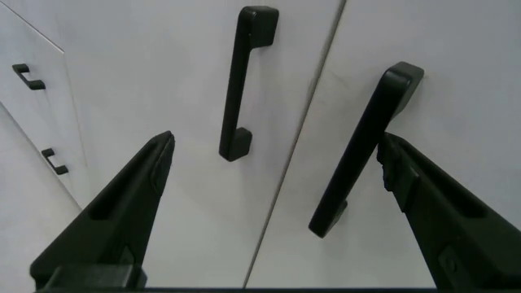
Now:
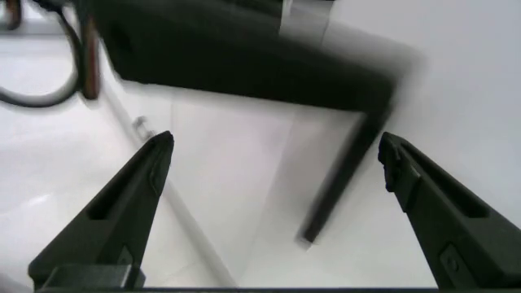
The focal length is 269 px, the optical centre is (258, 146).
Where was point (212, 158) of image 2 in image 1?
hidden
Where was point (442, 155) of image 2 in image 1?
hidden
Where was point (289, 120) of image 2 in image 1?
[192, 134]
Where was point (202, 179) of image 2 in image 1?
hidden
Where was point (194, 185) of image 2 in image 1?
hidden
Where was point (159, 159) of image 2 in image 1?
on the gripper
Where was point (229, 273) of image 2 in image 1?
out of view
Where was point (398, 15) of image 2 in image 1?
out of view
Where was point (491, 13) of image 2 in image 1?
out of view
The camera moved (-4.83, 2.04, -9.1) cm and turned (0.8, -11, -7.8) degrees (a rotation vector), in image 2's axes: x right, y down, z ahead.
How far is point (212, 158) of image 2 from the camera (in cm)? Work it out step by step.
Match in image 1: hidden, so can't triangulate
Depth: about 53.1 cm
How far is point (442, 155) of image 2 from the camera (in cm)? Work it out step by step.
Match in image 1: hidden, so can't triangulate
Depth: about 19.8 cm
